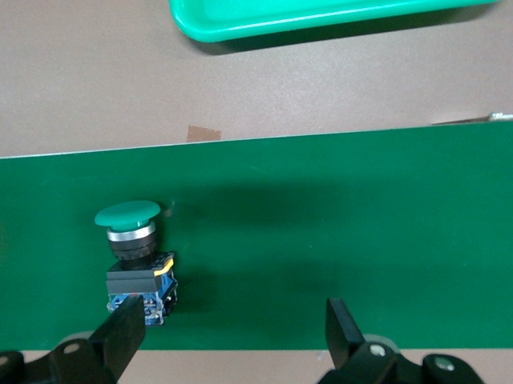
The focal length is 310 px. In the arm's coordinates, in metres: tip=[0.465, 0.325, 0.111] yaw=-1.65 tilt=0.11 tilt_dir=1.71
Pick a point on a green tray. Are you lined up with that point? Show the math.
Green tray: at (207, 20)
Spot straight below the gripper: (249, 271)
Offset right in the image: about -0.038 m
Offset up in the image: about 0.186 m
Image right, in the arm's axes = (cos(yaw), sin(yaw)) = (cos(-1.65), sin(-1.65)) = (-0.079, -0.997)
Image up, in the arm's axes = (-sin(yaw), cos(yaw)) = (0.997, -0.079)
Move = offset right * image right + offset up * image up = -0.038 * (-0.079, -0.997) + 0.186 * (0.997, -0.079) = (0.188, 0.023) m
Goal = tip + move = (0.465, 0.325) + (0.188, 0.023) = (0.653, 0.348) m
Length of the move = sqrt(0.188^2 + 0.023^2) = 0.189 m
Lined up (within 0.02 m)? 0.189 >= 0.02, so no
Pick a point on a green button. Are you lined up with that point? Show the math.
Green button: at (127, 216)
Spot straight below the gripper: (249, 271)
Offset right in the image: about -0.073 m
Offset up in the image: about 0.042 m
Image right, in the arm's axes = (cos(yaw), sin(yaw)) = (cos(-1.65), sin(-1.65)) = (-0.079, -0.997)
Image up, in the arm's axes = (-sin(yaw), cos(yaw)) = (0.997, -0.079)
Move = offset right * image right + offset up * image up = -0.073 * (-0.079, -0.997) + 0.042 * (0.997, -0.079) = (0.048, 0.069) m
Goal = tip + move = (0.465, 0.325) + (0.048, 0.069) = (0.513, 0.394) m
Length of the move = sqrt(0.048^2 + 0.069^2) = 0.084 m
Lined up (within 0.02 m)? 0.084 >= 0.02, so no
